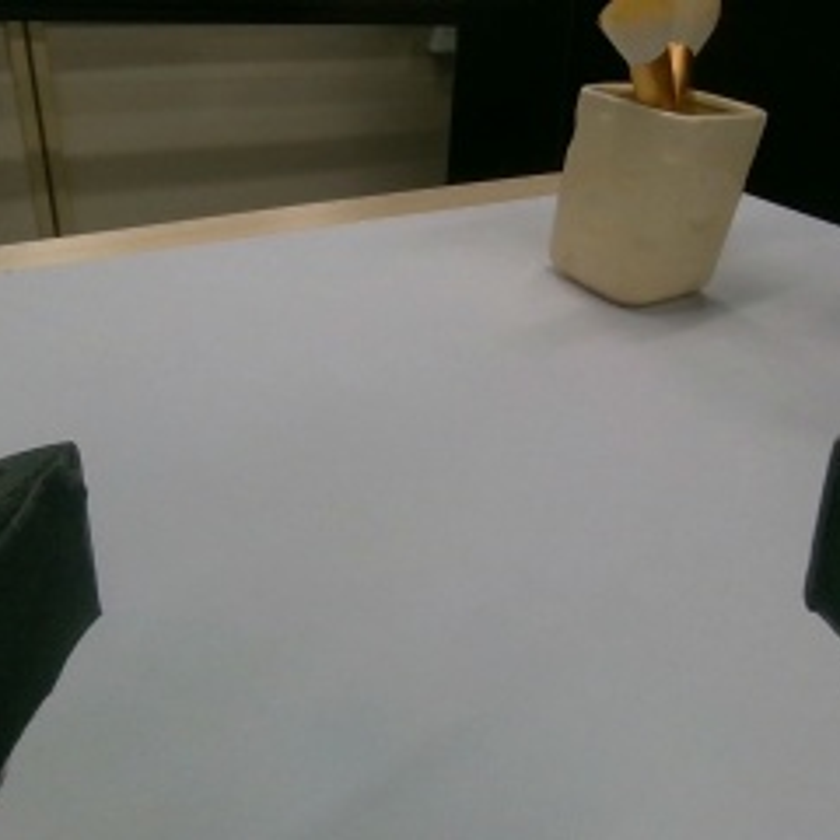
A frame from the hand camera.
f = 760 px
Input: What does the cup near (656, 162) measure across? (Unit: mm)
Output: roughly 98 millimeters
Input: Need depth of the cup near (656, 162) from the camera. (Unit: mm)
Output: roughly 396 millimeters
